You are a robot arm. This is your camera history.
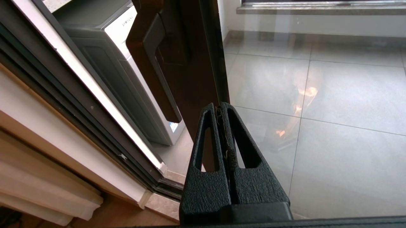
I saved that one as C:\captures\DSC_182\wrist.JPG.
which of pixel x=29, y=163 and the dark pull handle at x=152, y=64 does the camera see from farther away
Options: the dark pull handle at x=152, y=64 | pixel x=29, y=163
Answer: pixel x=29, y=163
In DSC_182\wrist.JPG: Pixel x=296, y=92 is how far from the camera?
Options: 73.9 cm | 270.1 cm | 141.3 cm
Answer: 141.3 cm
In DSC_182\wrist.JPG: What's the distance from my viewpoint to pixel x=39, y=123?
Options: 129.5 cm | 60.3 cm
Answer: 60.3 cm
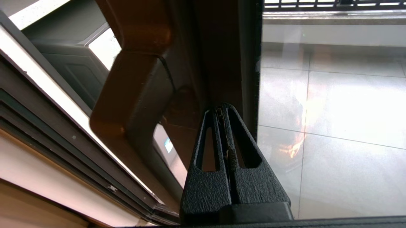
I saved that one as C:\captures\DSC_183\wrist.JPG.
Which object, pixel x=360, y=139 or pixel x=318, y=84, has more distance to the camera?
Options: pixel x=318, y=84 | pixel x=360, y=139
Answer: pixel x=318, y=84
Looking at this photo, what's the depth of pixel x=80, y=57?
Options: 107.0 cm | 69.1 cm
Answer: 69.1 cm
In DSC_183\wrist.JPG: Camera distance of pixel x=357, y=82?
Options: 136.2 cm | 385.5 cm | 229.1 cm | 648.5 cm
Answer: 136.2 cm
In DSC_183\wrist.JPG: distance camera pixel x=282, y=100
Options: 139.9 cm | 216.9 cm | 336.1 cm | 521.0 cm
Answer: 139.9 cm
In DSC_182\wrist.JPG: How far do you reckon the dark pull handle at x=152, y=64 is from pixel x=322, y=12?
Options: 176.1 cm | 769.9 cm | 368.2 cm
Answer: 176.1 cm
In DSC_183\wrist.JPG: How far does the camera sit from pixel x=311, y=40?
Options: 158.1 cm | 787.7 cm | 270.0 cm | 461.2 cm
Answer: 158.1 cm
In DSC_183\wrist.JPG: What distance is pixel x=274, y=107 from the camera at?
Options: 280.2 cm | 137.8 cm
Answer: 137.8 cm
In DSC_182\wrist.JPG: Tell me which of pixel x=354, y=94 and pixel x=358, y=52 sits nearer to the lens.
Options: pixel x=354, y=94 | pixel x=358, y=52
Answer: pixel x=354, y=94
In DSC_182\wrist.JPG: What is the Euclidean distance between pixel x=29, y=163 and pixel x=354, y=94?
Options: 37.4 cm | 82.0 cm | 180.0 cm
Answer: 180.0 cm
